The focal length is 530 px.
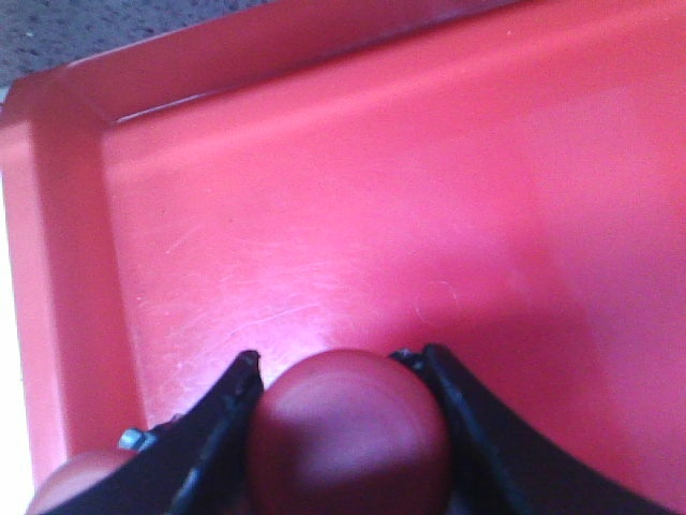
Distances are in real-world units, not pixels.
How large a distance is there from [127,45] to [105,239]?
2.91 inches

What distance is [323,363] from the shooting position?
0.099 m

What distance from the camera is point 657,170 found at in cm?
19.0

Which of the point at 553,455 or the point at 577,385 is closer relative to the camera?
the point at 553,455

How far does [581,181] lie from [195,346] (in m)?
0.152

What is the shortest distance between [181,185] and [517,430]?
0.165 meters

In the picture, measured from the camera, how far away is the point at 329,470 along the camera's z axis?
0.288ft

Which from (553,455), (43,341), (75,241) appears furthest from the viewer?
(75,241)

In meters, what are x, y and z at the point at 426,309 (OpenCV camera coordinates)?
(0.031, 0.023, 0.188)

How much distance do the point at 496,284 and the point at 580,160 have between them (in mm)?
55

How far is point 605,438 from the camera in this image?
0.566 ft

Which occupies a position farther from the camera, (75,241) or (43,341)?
(75,241)

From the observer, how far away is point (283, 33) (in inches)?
7.52

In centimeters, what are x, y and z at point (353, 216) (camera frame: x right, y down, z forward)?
(0.5, -1.1, 19.8)

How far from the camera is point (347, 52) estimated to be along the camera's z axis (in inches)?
8.30

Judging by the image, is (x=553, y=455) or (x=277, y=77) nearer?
(x=553, y=455)

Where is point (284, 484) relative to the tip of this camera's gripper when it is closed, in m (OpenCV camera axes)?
(-0.012, 0.007, -0.029)

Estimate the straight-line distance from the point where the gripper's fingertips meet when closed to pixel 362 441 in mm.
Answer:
27

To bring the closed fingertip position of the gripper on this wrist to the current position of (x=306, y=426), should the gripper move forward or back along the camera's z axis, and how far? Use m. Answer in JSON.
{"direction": "back", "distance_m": 0.026}

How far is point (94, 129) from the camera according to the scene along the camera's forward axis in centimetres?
21.2

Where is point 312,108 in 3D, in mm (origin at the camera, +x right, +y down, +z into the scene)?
(-11, -54, 209)

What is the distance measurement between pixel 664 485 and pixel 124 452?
161 mm

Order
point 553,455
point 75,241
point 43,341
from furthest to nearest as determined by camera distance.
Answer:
1. point 75,241
2. point 43,341
3. point 553,455

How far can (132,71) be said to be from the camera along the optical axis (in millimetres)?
191

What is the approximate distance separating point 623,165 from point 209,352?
16.4 centimetres

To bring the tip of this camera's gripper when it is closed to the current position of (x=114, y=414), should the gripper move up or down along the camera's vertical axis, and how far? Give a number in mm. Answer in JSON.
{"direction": "down", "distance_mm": 26}

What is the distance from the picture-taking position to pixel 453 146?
19.9 cm
